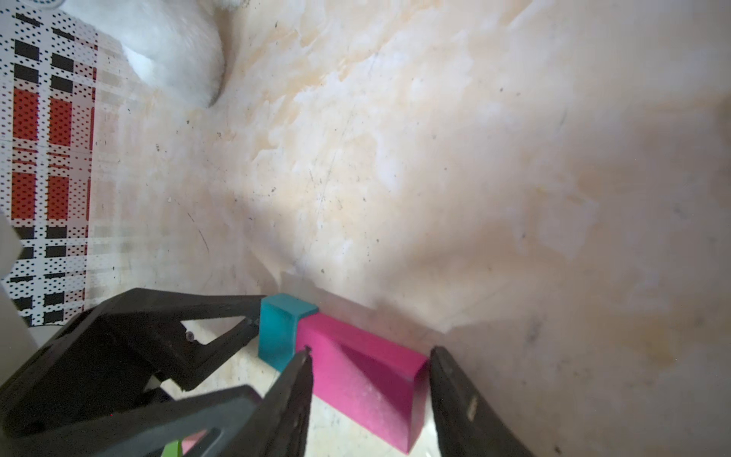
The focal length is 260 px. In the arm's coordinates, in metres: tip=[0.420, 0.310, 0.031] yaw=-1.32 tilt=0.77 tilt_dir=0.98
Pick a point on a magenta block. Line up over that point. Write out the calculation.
Magenta block: pixel (356, 368)
Going straight down, the gripper lands at: (371, 369)
Error right in the picture ≈ -0.008 m
Error up in the picture ≈ -0.001 m
Picture right, in the arm's axes = (cos(yaw), sin(yaw)) = (cos(-1.32), sin(-1.32)) = (0.248, -0.969)
Picture up, in the arm's axes = (-sin(yaw), cos(yaw)) = (0.969, 0.248)
Move = error right · picture right + error up · picture up = -0.008 · (0.248, -0.969) + (-0.001) · (0.969, 0.248) = (-0.003, 0.008) m
Target = tip + move = (0.420, 0.310) + (-0.003, 0.008) = (0.417, 0.318) m
Length of the move = √((-0.003)² + 0.008²) = 0.009 m
Already lined up (within 0.02 m)? 0.009 < 0.02, so yes
